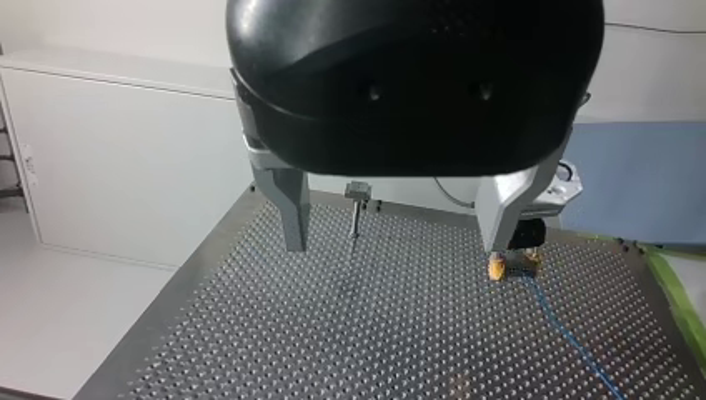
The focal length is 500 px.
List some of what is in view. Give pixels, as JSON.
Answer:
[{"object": "blue cable", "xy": [573, 339]}]

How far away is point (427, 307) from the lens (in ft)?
2.589

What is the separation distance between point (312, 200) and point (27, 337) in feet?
3.705

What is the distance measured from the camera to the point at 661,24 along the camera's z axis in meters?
1.412

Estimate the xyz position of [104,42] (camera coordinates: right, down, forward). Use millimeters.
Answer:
(-867, -590, 1729)

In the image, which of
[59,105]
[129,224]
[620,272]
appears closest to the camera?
[620,272]

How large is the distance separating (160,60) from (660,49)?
1.557 m

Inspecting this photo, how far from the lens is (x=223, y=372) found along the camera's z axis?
63.5 centimetres

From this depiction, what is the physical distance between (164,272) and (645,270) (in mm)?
1586

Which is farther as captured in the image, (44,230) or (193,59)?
(44,230)

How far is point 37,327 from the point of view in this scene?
1.600m

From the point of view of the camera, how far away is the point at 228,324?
71.2cm

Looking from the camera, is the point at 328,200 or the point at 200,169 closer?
the point at 328,200

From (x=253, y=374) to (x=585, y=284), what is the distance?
1.931 ft

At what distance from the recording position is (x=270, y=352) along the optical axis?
0.674m

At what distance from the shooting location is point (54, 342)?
61.34 inches

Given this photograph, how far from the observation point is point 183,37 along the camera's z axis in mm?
1679

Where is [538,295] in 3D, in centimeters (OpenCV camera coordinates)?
(29.9, 13.3, 84.4)
